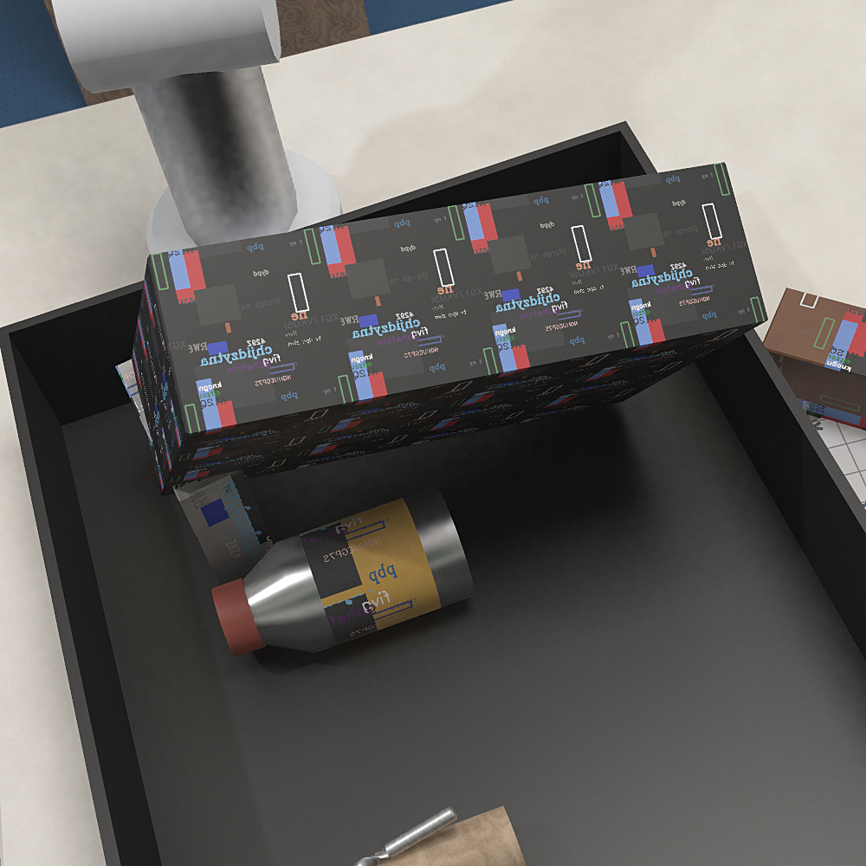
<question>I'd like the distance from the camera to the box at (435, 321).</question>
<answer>~49.6 centimeters</answer>
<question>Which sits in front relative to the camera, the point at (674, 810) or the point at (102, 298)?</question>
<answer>the point at (674, 810)</answer>
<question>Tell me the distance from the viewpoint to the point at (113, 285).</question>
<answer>~75.7 centimeters</answer>
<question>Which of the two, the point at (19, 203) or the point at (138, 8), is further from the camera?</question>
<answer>the point at (19, 203)</answer>
